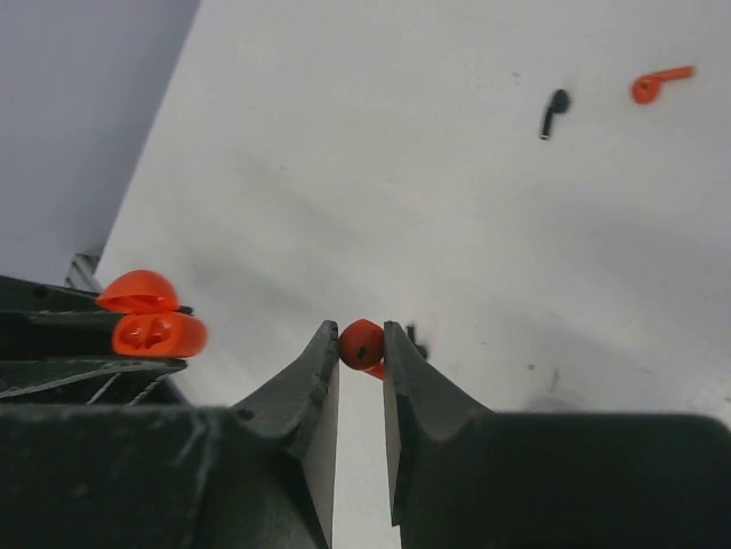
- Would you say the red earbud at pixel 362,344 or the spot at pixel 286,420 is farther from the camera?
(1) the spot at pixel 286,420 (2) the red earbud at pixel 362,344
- (2)
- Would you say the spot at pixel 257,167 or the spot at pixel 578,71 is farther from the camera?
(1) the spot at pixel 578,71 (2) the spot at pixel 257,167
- (2)
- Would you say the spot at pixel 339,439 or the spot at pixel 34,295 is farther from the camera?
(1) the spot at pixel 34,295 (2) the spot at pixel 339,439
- (2)
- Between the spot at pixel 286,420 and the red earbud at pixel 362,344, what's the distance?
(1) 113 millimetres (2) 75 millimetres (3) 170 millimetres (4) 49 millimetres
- (2)
